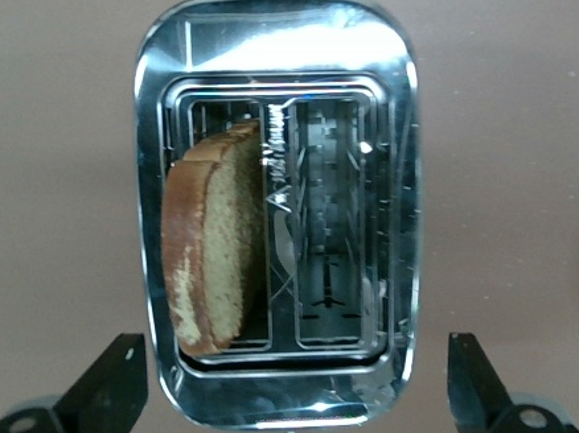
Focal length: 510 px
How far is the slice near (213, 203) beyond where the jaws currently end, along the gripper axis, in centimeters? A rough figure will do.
8 centimeters
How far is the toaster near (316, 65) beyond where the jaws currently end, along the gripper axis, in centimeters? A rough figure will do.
11 centimeters
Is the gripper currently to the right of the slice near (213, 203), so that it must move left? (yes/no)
yes
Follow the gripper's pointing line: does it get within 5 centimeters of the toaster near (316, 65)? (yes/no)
no
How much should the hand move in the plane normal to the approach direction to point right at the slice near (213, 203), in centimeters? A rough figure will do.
5 centimeters left, then 3 centimeters up
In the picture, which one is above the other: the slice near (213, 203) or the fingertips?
the slice near (213, 203)
